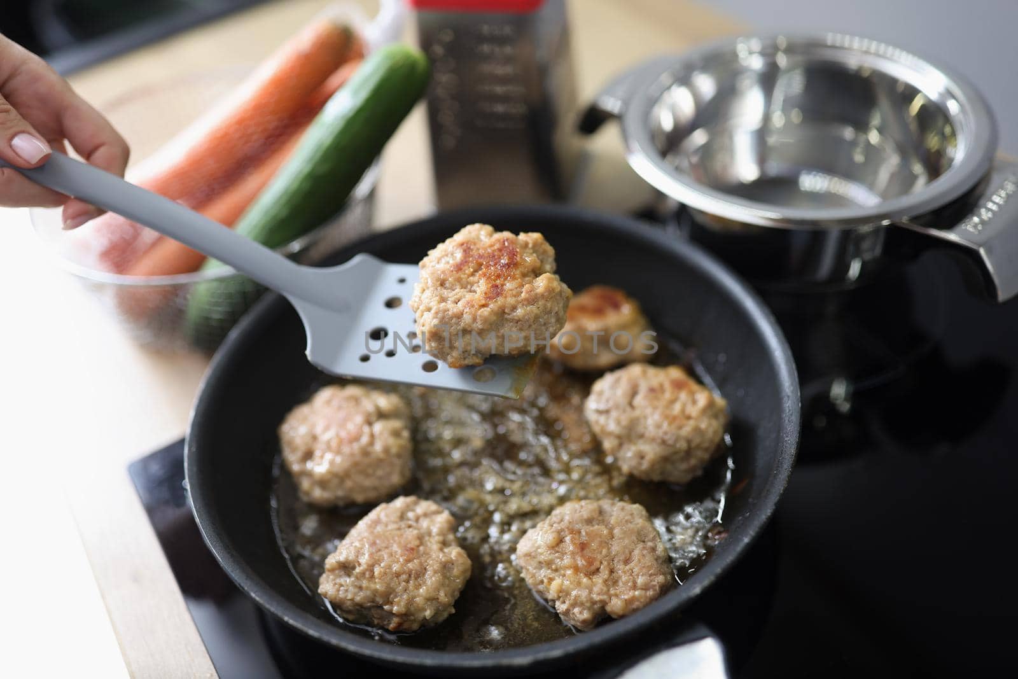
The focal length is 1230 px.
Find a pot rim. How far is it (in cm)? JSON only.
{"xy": [780, 216], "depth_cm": 55.0}
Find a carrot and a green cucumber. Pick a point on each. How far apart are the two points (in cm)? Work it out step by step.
Carrot: at (231, 133), depth ~ 64.7 cm
Green cucumber: at (315, 176), depth ~ 60.6 cm
Gap in the image plane ~ 5.8 cm
Depth gap = 64.7 - 60.6 = 4.1 cm
Straight-line distance = sqrt(gap in the image plane**2 + depth gap**2) = sqrt(5.8**2 + 4.1**2) = 7.1 cm
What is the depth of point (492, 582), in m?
0.523
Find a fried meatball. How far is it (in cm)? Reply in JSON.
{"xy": [488, 295], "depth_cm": 48.1}
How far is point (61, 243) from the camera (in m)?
0.609
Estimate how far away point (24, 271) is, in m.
0.686
